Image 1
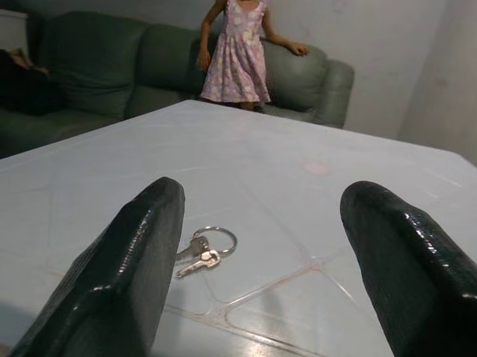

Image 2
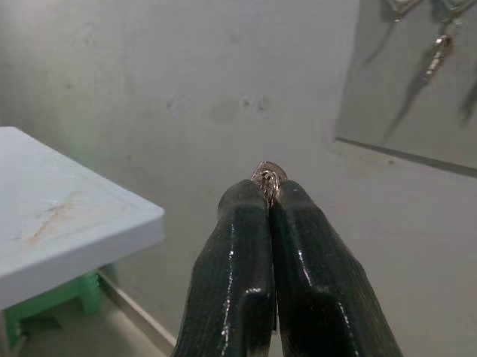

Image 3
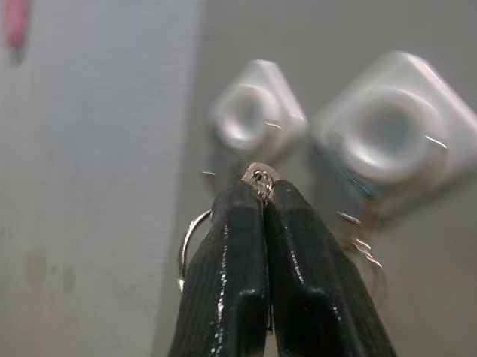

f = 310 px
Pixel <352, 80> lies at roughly 11.5 cm from the camera.
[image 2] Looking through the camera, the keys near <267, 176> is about 10.0 cm away.
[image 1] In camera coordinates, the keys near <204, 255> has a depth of 28.0 cm.
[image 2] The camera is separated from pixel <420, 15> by 37.5 cm.
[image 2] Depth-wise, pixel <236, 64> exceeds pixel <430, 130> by 19.1 cm.
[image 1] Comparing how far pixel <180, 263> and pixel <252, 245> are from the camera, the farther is pixel <252, 245>.
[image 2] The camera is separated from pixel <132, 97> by 85.8 cm.
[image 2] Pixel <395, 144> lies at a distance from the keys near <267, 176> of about 39.6 cm.
